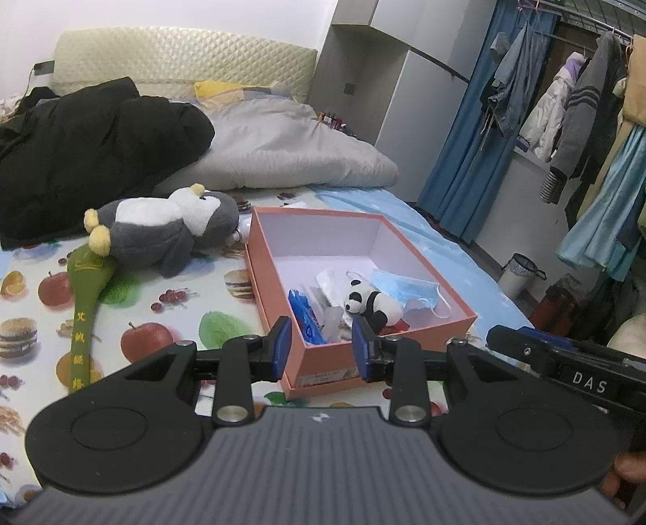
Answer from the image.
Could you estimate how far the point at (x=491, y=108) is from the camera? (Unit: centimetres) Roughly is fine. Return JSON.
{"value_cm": 129}

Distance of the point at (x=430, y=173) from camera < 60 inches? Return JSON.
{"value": false}

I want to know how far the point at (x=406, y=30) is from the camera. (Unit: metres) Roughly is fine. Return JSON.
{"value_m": 1.50}

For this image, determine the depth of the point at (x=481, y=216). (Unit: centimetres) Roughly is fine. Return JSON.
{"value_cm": 222}

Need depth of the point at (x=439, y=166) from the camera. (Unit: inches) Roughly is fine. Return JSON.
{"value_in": 94}

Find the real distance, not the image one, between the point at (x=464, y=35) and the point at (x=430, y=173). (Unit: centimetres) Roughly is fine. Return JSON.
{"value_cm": 127}

